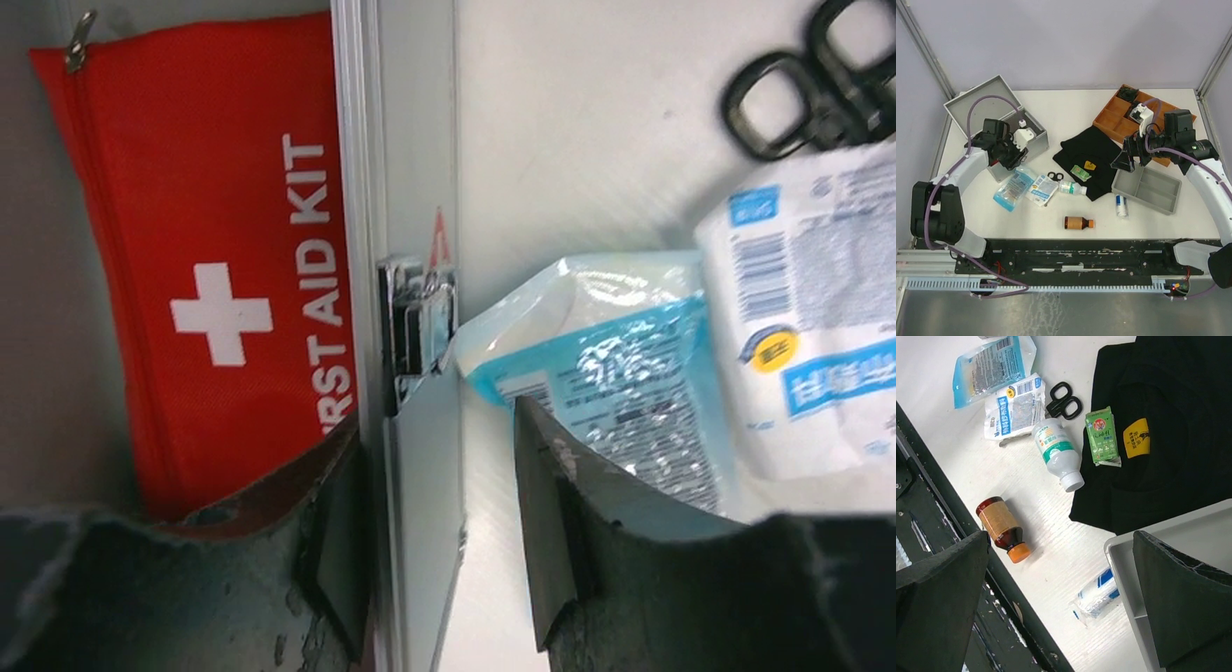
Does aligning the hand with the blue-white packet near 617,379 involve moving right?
yes
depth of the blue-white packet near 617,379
201 mm
